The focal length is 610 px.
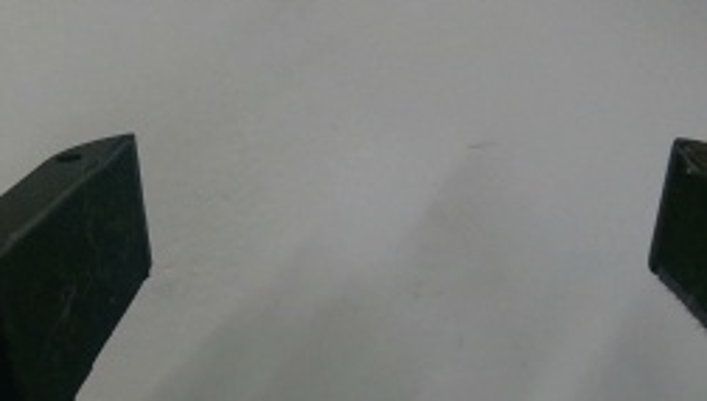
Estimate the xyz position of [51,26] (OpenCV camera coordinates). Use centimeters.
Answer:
(-8.6, -5.0, 17.3)

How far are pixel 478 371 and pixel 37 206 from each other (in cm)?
9.8

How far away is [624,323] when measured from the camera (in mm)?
144

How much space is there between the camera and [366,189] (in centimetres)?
15.5

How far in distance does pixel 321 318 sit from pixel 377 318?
0.042ft

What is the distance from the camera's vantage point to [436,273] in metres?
0.146

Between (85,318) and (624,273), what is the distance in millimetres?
122

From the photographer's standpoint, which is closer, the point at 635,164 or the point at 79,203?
the point at 79,203

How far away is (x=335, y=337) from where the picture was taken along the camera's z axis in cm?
13.8

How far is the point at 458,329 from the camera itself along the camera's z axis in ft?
0.462

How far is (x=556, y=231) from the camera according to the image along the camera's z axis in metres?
0.153

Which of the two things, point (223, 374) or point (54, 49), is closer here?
point (223, 374)

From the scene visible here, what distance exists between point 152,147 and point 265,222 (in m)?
0.036

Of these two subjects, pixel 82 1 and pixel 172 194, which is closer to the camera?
pixel 172 194

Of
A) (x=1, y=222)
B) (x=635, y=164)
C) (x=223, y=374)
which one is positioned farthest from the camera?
(x=635, y=164)

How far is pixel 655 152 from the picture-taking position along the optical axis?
0.165 meters

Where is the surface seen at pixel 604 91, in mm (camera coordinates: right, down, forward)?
(72, -32, 173)

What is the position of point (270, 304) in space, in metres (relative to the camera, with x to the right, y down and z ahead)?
(-0.019, 0.024, 0.141)

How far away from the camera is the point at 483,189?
157mm

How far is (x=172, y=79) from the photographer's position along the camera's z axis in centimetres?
16.7

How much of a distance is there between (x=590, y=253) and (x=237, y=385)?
0.090 m

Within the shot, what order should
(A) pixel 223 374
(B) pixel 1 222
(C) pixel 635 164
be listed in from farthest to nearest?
1. (C) pixel 635 164
2. (A) pixel 223 374
3. (B) pixel 1 222

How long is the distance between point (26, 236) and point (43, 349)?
0.014 m
